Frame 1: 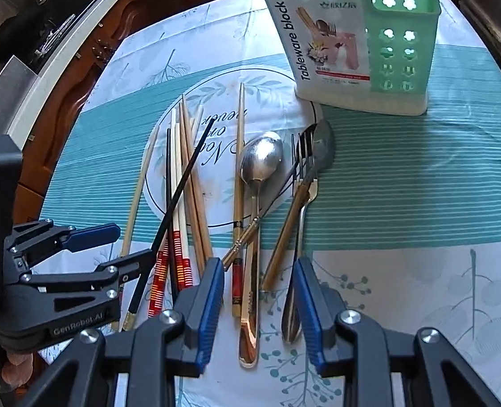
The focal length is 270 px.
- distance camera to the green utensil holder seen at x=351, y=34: 15.4 cm
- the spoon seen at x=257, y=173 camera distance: 22.9 cm
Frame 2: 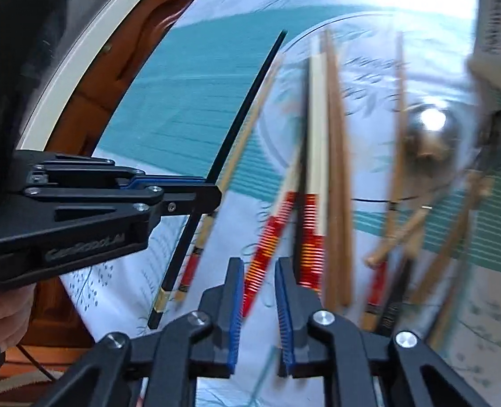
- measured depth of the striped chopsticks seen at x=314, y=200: 17.7 cm
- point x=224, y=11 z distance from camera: 32.8 cm
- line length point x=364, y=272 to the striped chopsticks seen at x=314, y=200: 5.8 cm
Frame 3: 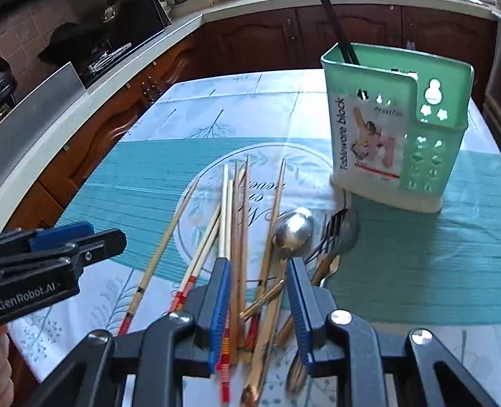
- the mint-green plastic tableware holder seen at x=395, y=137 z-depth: 20.1 cm
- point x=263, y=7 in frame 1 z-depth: 35.3 cm
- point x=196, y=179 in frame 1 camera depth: 25.6 cm
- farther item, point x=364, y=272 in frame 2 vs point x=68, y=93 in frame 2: Point x=68, y=93 in frame 2
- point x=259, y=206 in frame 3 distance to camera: 30.4 cm
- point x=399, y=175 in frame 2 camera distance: 15.9 cm
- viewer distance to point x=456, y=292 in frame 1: 14.5 cm
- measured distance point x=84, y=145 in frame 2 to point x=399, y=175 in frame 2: 47.1 cm
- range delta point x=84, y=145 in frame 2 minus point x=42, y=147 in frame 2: 7.9 cm
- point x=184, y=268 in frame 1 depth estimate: 22.4 cm
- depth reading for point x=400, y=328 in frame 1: 15.3 cm
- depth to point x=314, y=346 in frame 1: 7.6 cm
